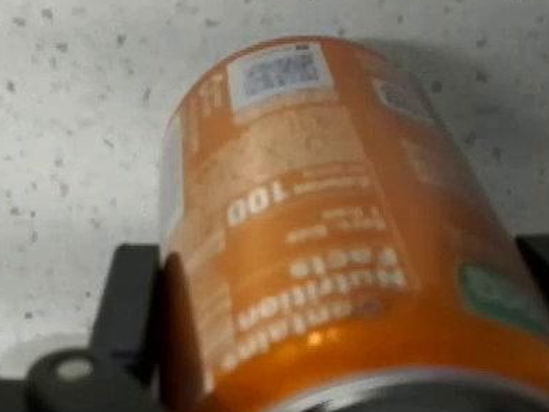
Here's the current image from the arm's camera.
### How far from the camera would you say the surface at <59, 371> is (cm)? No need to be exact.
Close to 12cm.

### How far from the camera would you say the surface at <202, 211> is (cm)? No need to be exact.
Close to 16cm.

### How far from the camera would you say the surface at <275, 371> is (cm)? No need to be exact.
Close to 13cm.

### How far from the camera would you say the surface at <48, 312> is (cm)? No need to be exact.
Close to 25cm.

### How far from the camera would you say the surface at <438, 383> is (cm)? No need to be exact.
Close to 12cm.

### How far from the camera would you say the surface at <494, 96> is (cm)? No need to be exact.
Close to 23cm.

